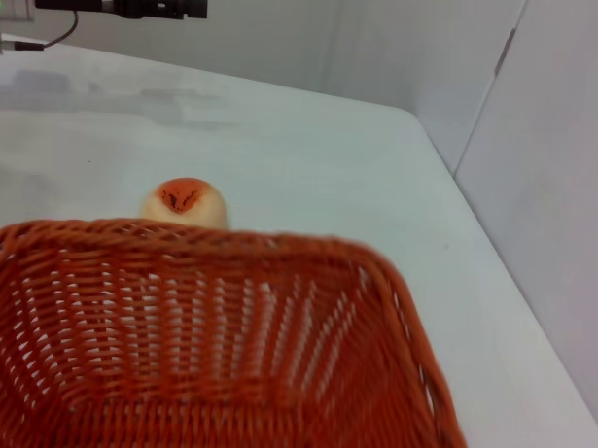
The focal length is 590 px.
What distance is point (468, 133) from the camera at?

64.3 centimetres

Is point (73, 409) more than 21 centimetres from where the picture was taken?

Yes

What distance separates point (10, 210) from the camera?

46.2 centimetres

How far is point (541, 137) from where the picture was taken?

50.5 centimetres

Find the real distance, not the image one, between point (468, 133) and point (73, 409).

48.6 centimetres

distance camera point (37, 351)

30.0 centimetres

